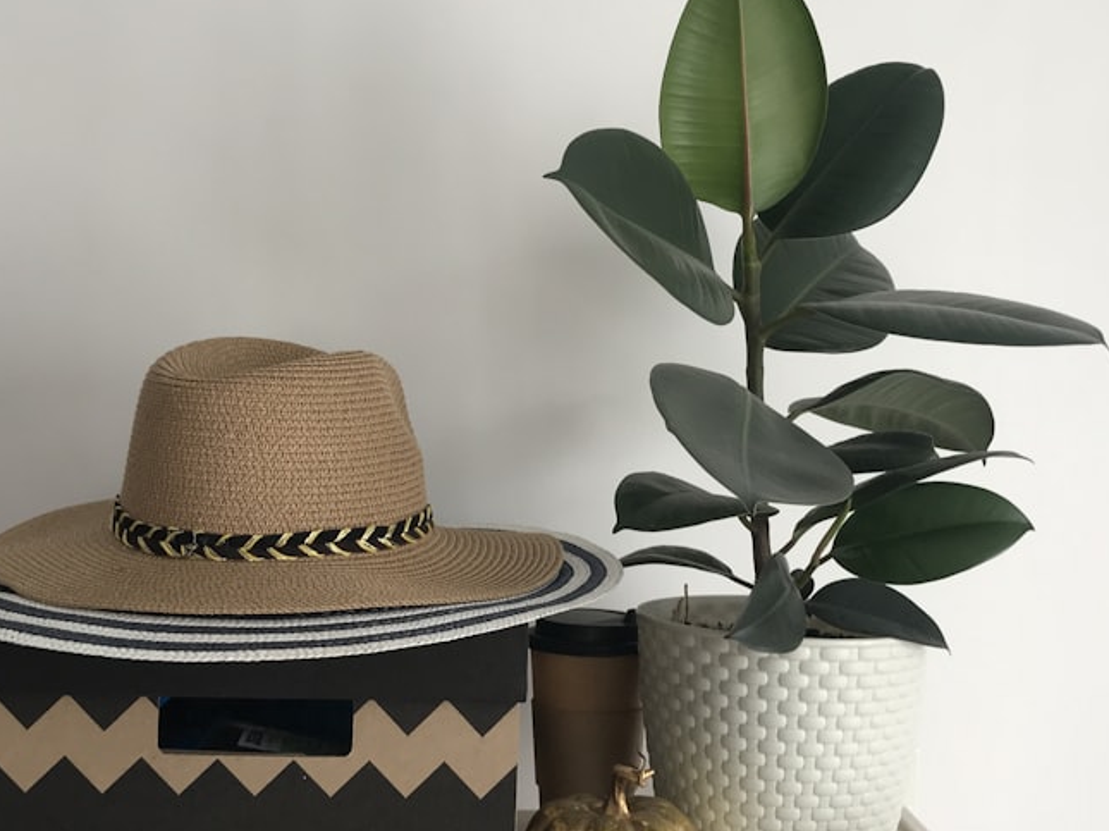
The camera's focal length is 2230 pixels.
Prompt: depth from camera for the spot at [165, 549]
Reply in plain English.
Response: Roughly 4.2 feet from the viewpoint.

Prompt: what is distance of the chevron patterned box to the camera
Reply in plain English.
Response: I'd say 4.1 feet.

Prompt: Depth check: which is nearer the camera, the spot at [977, 668] or the straw hat at [269, 520]? Reply in plain English.
Response: The straw hat at [269, 520] is closer to the camera.

Prompt: the depth at the white textured ceramic pot? Reply in plain English.
Response: About 4.3 feet.

Prompt: Distance between the chevron patterned box at [250, 802] and the travel mug at [585, 701] please
Reply in plain English.
Response: Estimated: 0.8 feet.

Prompt: The spot at [624, 742] is how far from the camera? Reply in plain English.
Response: Maybe 4.6 feet.

Prompt: Is the travel mug more distant from the camera than 6 feet? Yes or no?
Response: no

Prompt: Looking at this photo, what's the depth of the spot at [205, 470]? Reply in plain English.
Response: 4.2 feet or so.

